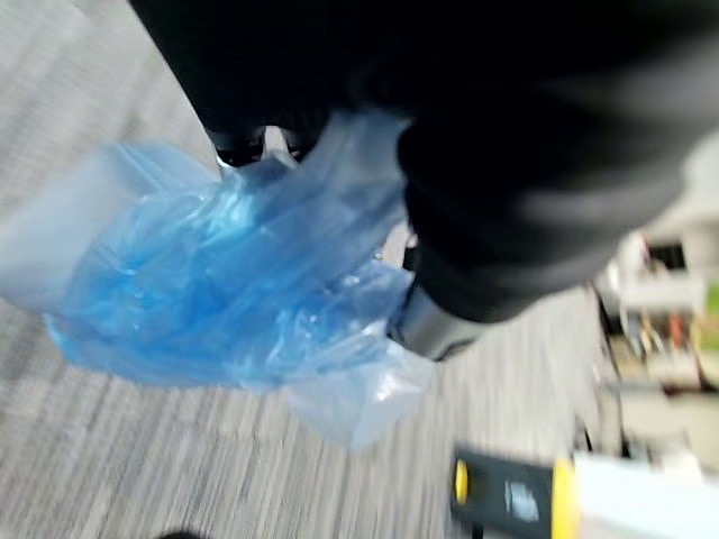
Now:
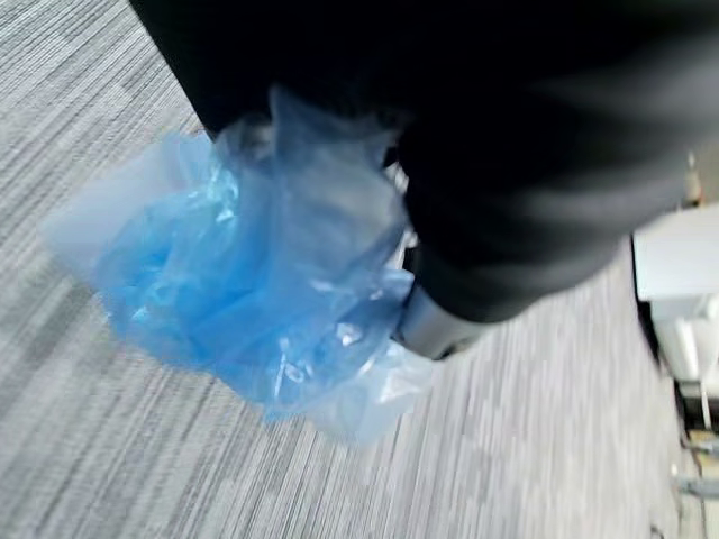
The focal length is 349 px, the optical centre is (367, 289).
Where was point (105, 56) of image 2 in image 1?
out of view
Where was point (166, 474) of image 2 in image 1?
hidden
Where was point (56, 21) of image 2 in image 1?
out of view
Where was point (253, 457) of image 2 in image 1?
hidden
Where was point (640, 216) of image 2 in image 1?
on the gripper
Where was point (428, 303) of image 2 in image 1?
on the gripper
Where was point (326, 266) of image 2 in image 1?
hidden
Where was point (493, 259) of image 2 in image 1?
on the gripper
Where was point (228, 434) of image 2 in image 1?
hidden
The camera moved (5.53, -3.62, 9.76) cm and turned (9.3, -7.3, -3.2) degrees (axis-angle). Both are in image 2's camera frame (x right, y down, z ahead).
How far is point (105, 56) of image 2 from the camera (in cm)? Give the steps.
Same point in image 1: out of view, so can't triangulate
Depth by eye ≈ 57.8 cm
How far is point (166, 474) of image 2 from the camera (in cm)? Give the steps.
Same point in image 1: hidden, so can't triangulate
Depth by eye ≈ 57.0 cm
